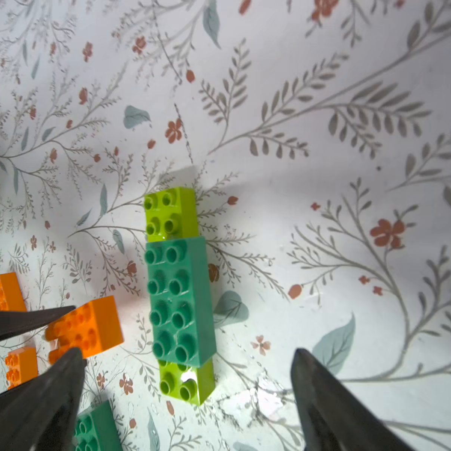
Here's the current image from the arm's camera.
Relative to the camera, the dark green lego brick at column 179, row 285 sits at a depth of 0.137 m.
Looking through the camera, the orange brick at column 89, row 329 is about 0.168 m away.
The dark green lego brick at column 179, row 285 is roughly 0.035 m across.
